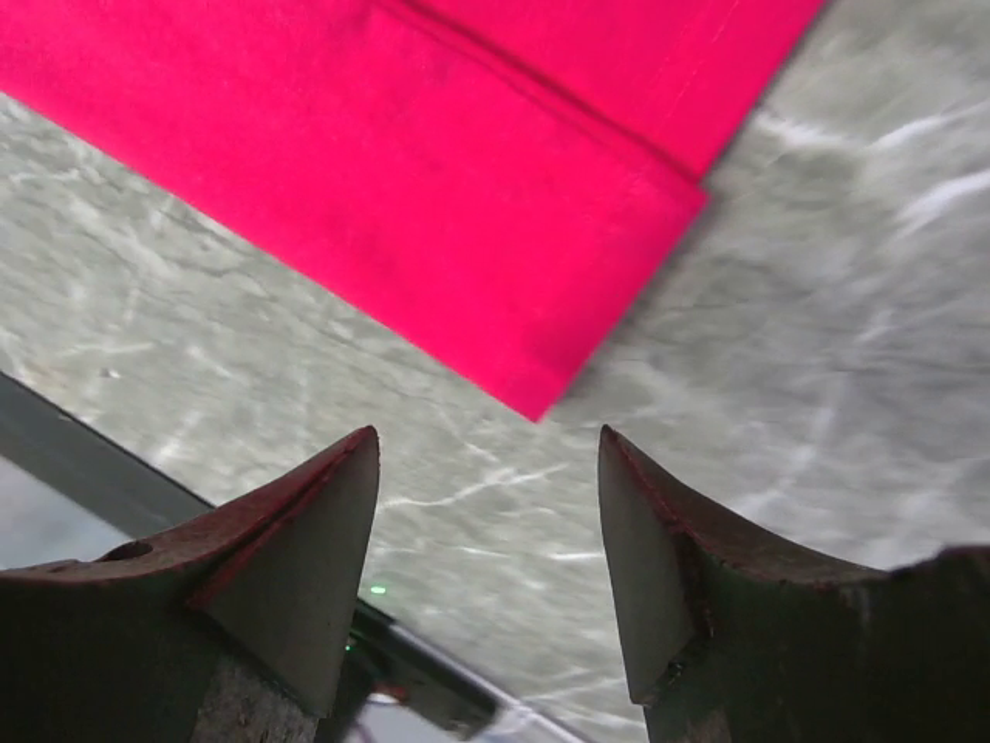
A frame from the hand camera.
**How far does the hand need to go straight ahead to be even with the red cloth located at (480,171)?
(a) 61 millimeters
(b) 86 millimeters
(c) 122 millimeters
(d) 173 millimeters**
(a) 61 millimeters

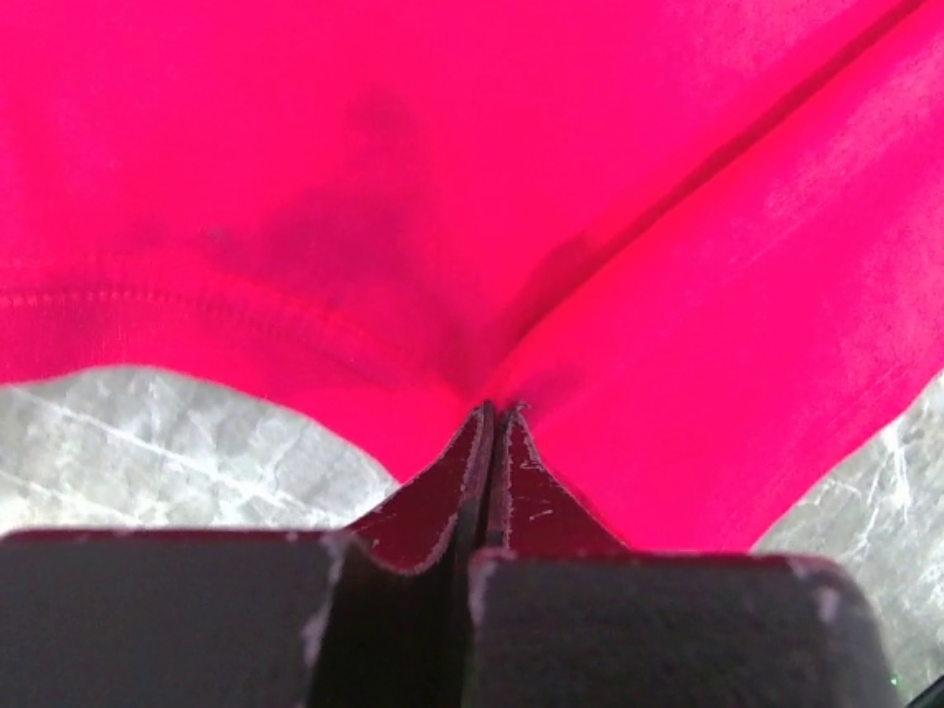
**How far does the hand need to go straight ahead to be even with the red cloth located at (687,200)?
(a) 52 millimeters
(b) 37 millimeters**
(a) 52 millimeters

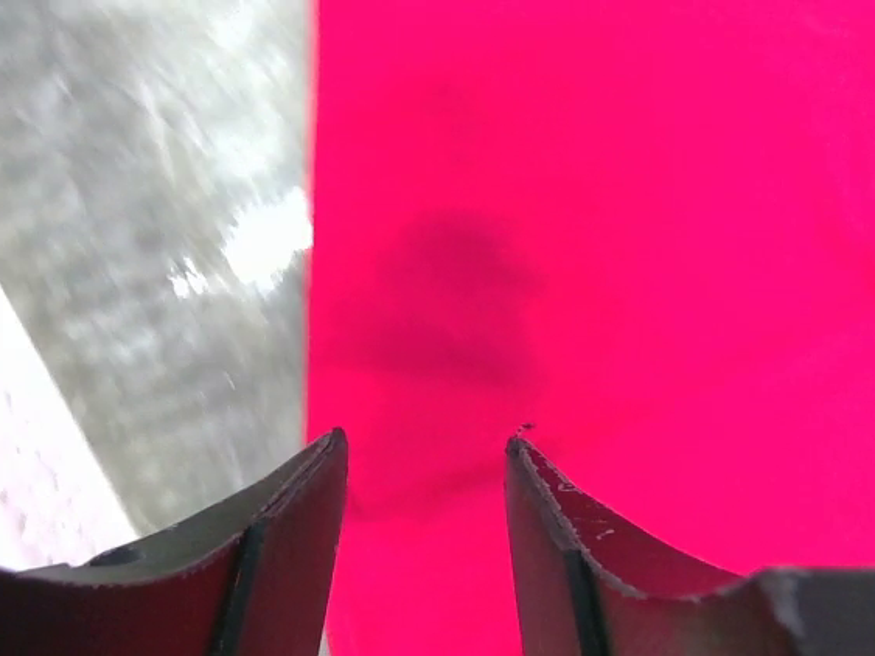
**How far does the hand need to go straight ahead to be even with the red cloth located at (600,216)?
(a) 81 millimeters
(b) 45 millimeters**
(a) 81 millimeters

